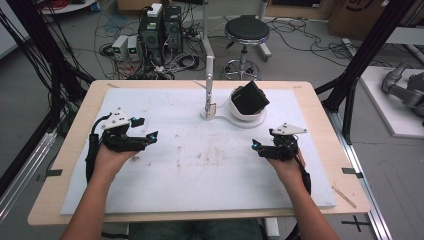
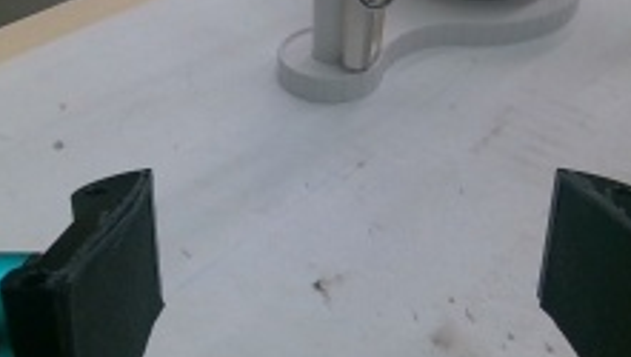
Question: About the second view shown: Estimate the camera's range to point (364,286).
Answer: approximately 24.5 cm

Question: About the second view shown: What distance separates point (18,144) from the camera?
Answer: approximately 30.7 cm

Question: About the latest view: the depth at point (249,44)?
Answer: approximately 37.9 cm

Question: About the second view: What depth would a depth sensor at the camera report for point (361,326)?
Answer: approximately 23.2 cm

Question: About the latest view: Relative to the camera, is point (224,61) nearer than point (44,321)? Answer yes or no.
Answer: no

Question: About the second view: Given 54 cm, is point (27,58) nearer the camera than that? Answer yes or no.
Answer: yes

